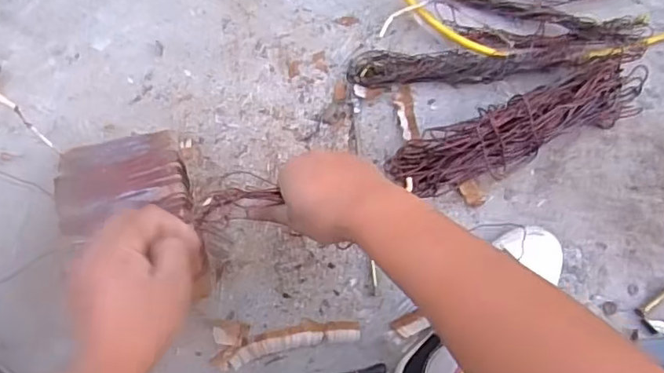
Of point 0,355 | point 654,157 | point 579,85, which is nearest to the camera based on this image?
point 0,355

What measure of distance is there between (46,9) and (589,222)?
25.93 inches

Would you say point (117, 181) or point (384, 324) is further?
point (384, 324)

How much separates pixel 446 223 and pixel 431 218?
0.011m

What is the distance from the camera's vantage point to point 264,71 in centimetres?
65.1

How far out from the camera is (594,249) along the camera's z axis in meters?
0.686

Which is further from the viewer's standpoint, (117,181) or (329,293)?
(329,293)

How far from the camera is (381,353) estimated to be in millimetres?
617

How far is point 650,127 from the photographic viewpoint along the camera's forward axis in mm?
710

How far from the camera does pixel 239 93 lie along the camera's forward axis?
0.644 m

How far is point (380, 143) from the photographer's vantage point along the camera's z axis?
65.9cm

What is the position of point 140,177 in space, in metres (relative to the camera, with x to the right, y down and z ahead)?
(-0.157, -0.006, 0.467)

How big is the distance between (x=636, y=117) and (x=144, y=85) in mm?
576

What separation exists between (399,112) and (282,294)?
0.807 ft

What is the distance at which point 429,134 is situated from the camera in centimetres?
61.9

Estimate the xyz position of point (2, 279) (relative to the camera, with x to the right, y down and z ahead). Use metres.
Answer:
(-0.336, 0.097, 0.568)

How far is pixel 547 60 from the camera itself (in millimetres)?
665

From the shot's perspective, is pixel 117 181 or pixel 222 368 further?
pixel 222 368

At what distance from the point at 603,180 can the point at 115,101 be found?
57.3cm

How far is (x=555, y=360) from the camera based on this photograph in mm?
273

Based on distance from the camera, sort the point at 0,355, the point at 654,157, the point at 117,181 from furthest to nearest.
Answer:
the point at 654,157 > the point at 0,355 > the point at 117,181

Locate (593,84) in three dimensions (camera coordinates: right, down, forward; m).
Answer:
(0.285, -0.108, 0.640)

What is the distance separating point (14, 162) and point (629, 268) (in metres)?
0.712
